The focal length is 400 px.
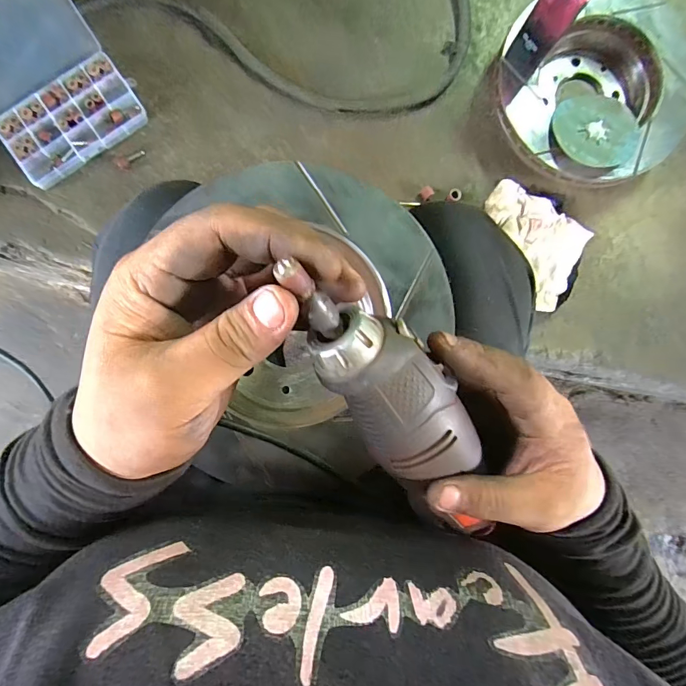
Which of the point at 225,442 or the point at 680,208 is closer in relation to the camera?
the point at 225,442

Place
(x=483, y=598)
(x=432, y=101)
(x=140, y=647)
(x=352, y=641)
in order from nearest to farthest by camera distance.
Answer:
(x=140, y=647)
(x=352, y=641)
(x=483, y=598)
(x=432, y=101)

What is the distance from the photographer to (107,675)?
0.375 ft

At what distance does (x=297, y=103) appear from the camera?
22.52 inches

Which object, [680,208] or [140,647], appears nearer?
[140,647]

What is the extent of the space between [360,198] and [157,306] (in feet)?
0.79

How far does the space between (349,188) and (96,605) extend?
0.31m

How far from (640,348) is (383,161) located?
0.44 m

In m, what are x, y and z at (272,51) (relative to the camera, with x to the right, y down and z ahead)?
(-0.099, -0.394, 0.573)

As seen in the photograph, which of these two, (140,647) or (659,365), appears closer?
(140,647)

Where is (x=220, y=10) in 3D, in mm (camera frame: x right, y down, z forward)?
(-171, -451, 573)

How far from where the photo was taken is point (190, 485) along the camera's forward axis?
0.29m

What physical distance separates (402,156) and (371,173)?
47 millimetres

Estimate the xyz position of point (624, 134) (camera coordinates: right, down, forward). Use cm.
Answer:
(35.1, -25.9, 56.4)

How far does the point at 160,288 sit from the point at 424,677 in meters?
0.16

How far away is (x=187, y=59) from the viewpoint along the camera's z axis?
554 mm

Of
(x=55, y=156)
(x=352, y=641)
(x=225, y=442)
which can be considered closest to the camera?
(x=352, y=641)

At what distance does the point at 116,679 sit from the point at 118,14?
713mm

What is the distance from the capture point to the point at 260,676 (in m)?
0.12

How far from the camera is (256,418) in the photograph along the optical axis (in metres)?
0.30

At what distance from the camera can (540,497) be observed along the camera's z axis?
190mm

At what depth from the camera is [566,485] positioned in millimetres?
194

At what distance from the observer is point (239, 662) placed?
0.12 metres
